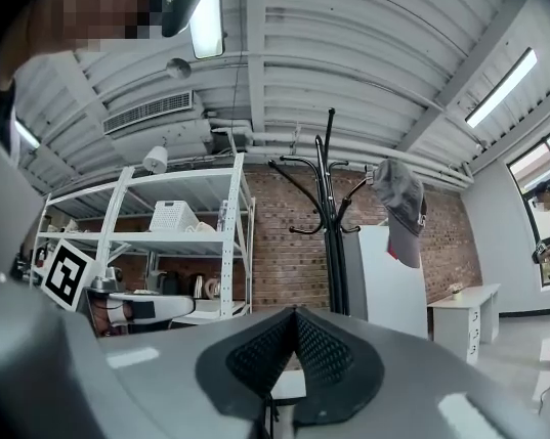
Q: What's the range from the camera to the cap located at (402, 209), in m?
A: About 0.30 m.
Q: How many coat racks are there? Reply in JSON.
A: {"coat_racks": 1}
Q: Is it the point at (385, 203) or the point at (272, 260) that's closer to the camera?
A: The point at (385, 203).
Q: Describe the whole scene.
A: A black coat rack with a cap hanging on it stands in front of a brick wall, with white metal shelving to the left and a white desk to the right. The ceiling is white and ribbed, with pipes and bright strip lights. A dark two-part gripper and grey surfaces fill the bottom of the view.
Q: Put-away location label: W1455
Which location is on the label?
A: The label gives the location W1455.
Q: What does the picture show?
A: A wide-angle view of a room with a black coat rack, white shelves and a brick wall, seen past a dark gripper.
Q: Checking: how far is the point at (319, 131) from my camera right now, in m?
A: About 1.75 m.
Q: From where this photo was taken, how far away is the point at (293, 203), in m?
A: About 1.63 m.
